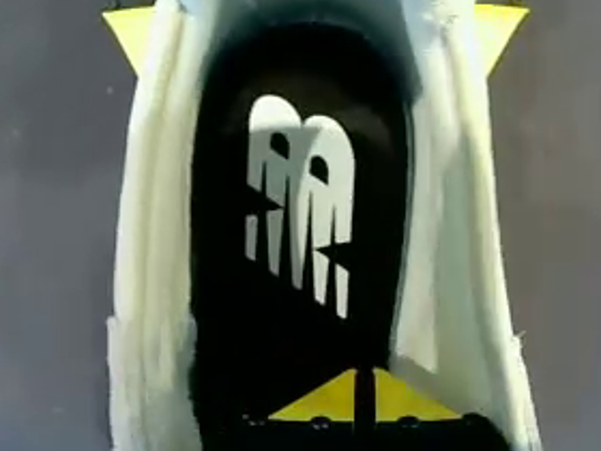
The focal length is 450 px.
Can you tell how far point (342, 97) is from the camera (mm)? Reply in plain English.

Point (342, 97) sits 112 mm from the camera.

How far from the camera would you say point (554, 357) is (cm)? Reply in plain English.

The camera is separated from point (554, 357) by 16.2 cm.

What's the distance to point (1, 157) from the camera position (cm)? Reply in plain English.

Point (1, 157) appears at a camera distance of 16.4 cm.

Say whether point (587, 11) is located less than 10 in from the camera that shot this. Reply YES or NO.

YES.

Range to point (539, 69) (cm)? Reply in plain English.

The camera is separated from point (539, 69) by 15.6 cm.

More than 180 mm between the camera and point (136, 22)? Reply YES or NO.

NO.

